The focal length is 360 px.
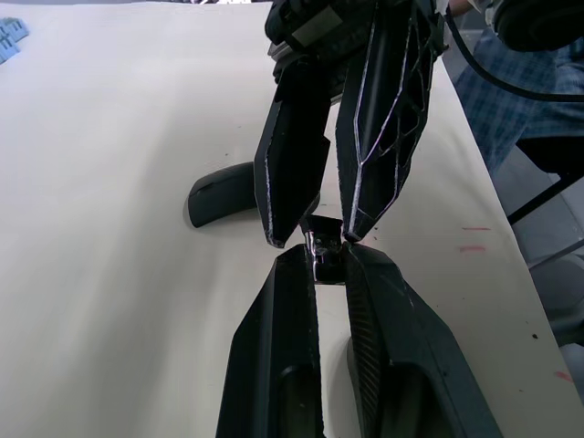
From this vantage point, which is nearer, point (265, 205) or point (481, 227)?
point (265, 205)

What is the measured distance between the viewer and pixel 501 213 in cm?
28.8

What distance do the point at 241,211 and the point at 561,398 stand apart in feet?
0.800

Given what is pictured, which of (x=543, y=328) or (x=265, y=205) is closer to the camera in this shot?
(x=265, y=205)

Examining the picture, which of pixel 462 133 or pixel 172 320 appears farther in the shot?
pixel 462 133

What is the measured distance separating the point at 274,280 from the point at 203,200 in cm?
23.3

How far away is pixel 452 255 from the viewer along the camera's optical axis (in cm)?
26.6

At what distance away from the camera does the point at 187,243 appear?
11.20 inches

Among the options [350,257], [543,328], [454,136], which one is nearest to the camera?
[350,257]

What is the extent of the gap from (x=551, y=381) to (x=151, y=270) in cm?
27.0

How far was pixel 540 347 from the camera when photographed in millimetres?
219

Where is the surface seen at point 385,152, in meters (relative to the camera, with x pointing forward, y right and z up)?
(0.092, 0.024, 0.017)

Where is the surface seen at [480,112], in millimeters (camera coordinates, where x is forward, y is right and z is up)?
(834, 439, 246)

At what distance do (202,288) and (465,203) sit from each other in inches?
8.73

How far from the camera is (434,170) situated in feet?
1.065

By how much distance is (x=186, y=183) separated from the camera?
32.7 centimetres

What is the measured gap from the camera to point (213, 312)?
246mm

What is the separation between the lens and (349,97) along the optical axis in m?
0.101

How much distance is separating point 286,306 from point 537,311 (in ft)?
0.773

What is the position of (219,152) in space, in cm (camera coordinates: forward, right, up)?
(35.1, -7.1, 6.4)

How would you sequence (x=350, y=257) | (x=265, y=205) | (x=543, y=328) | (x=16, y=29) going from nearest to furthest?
(x=350, y=257) < (x=265, y=205) < (x=543, y=328) < (x=16, y=29)

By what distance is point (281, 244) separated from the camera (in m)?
0.111

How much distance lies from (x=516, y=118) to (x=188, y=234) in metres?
0.833
